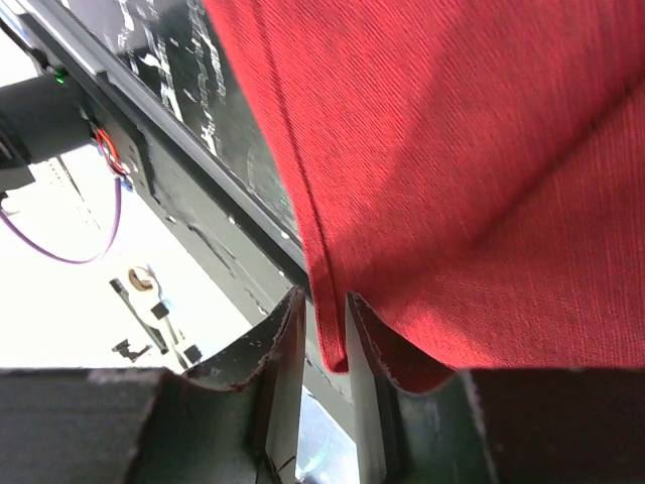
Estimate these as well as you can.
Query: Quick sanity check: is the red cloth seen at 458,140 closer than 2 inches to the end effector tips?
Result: No
